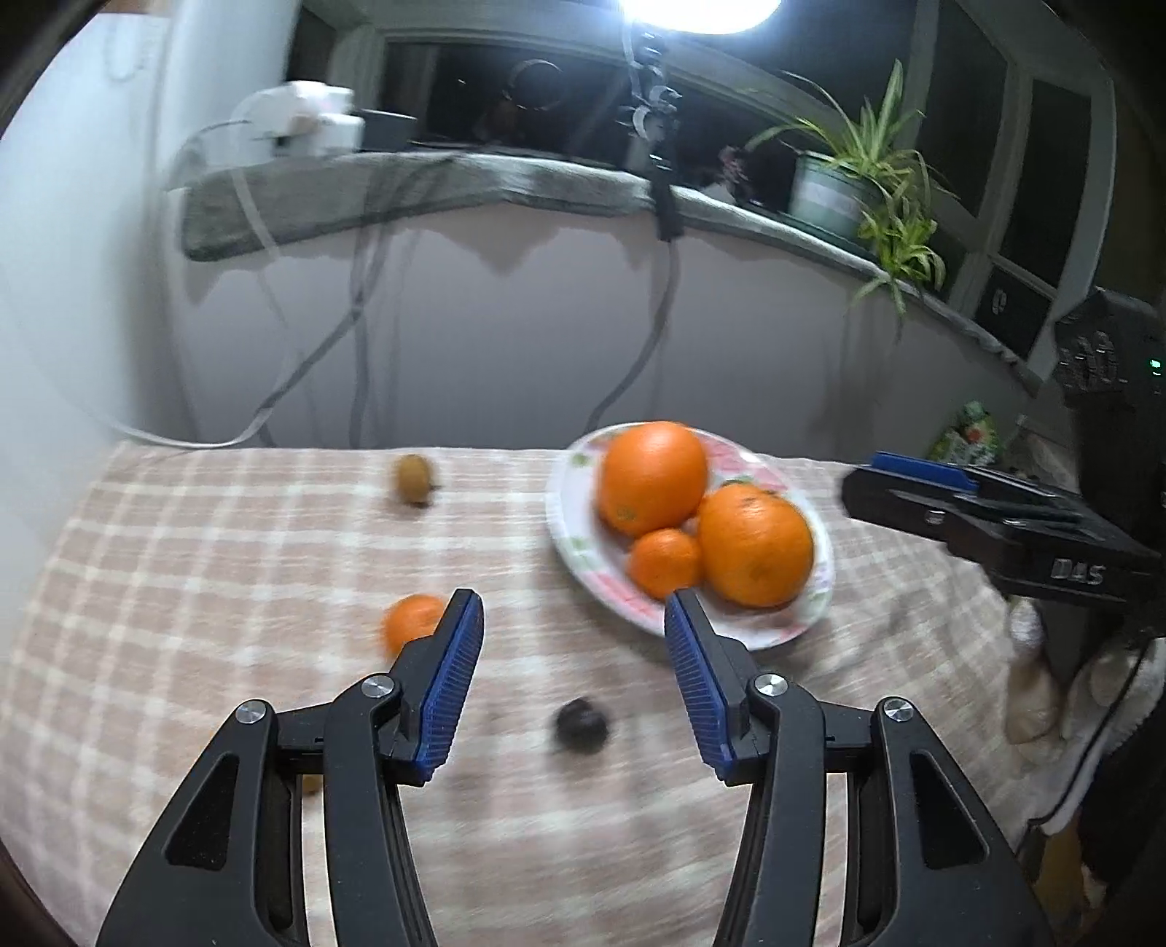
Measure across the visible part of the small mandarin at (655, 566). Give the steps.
Physical size ≈ 3.9 cm
Endpoints: (630, 580), (697, 545)
Size in the image = √((697 − 630)² + (580 − 545)²) = 76 px
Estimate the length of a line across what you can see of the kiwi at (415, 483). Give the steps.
Physical size ≈ 3.1 cm
Endpoints: (415, 454), (415, 506)
Size in the image = 506 − 454 = 52 px
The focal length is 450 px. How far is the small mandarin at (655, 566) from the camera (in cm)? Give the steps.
Distance = focal length × physical size / size in the image = 450 × 3.9 / 76 = 23.1 cm
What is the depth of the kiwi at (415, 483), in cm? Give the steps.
Distance = focal length × physical size / size in the image = 450 × 3.1 / 52 = 26.8 cm
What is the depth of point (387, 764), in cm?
6.1
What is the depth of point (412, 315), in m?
0.377
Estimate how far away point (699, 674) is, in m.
0.083
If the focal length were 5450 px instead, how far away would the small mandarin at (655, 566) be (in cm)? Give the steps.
Distance = focal length × physical size / size in the image = 5450 × 3.9 / 76 = 279.7 cm
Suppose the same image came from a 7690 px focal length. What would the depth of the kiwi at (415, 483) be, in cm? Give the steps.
Distance = focal length × physical size / size in the image = 7690 × 3.1 / 52 = 458.4 cm
